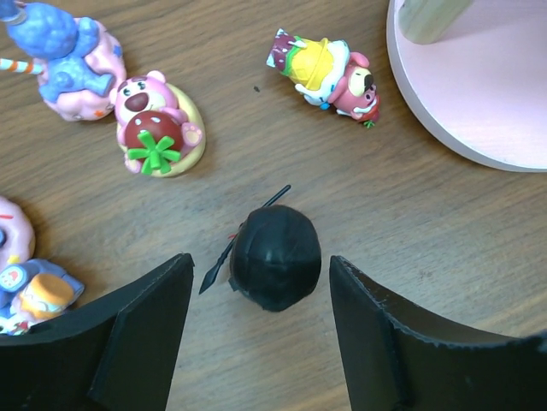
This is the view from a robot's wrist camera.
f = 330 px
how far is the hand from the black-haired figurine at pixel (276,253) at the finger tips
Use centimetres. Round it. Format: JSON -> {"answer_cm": 2}
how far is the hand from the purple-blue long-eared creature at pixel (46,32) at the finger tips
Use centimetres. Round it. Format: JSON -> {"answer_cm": 17}
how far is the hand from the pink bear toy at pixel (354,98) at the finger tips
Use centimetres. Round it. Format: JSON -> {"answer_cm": 12}
